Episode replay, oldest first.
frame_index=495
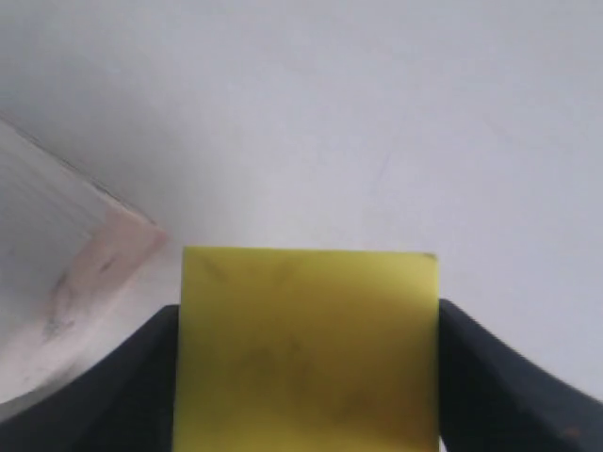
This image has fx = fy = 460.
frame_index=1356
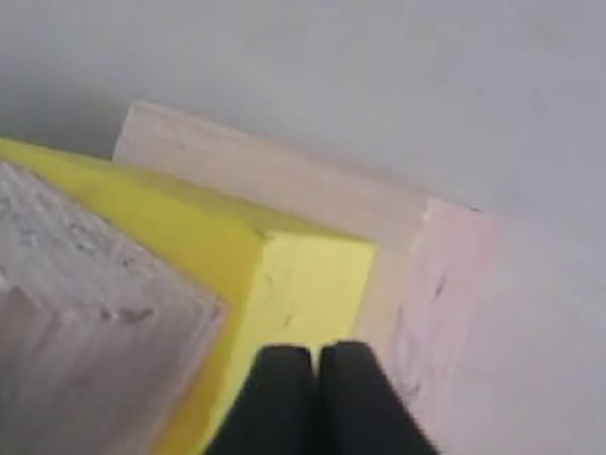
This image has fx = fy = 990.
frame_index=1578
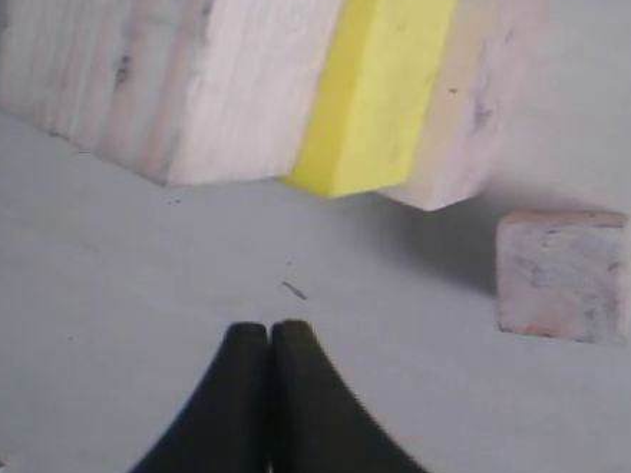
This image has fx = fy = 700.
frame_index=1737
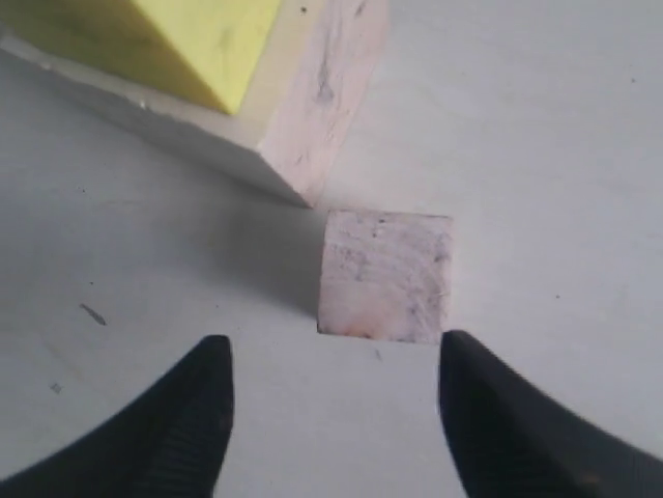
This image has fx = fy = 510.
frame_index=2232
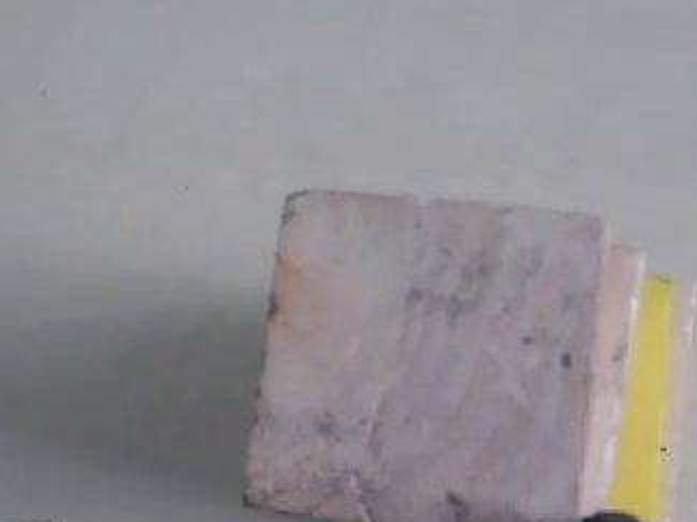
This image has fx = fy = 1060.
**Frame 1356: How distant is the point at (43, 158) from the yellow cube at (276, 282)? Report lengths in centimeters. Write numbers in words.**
Five centimetres.

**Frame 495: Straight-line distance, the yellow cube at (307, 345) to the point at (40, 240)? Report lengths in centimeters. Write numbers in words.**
Nine centimetres.

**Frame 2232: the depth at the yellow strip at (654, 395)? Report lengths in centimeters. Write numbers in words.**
Twenty-one centimetres.

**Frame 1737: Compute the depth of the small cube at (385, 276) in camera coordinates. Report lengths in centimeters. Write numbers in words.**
Fifteen centimetres.

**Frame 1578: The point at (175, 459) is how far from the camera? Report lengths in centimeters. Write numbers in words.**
Eight centimetres.

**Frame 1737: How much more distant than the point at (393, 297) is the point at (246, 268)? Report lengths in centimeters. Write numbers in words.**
Five centimetres.

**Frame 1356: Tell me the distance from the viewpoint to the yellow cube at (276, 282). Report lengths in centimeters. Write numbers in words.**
Seventeen centimetres.

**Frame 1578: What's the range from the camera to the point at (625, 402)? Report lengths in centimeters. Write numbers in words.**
Twenty-eight centimetres.

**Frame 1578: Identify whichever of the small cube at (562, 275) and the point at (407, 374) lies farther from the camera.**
The point at (407, 374).

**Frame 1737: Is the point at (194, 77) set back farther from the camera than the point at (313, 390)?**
No.

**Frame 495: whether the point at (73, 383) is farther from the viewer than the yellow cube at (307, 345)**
No.

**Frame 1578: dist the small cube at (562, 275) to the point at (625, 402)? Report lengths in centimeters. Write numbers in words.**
Seven centimetres.

